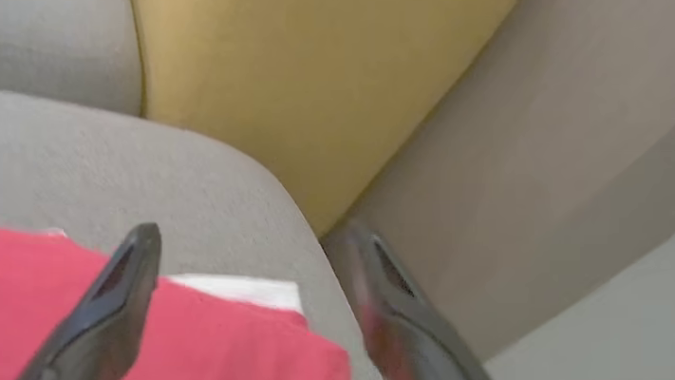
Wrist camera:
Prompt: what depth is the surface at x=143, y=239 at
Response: 9cm.

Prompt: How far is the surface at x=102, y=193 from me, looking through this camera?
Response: 26cm.

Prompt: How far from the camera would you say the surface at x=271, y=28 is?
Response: 42cm.

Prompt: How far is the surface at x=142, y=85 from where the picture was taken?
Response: 49cm.

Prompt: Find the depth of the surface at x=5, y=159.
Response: 23cm.

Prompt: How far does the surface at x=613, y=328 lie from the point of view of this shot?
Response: 49cm.

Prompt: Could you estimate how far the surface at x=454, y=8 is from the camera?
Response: 47cm.

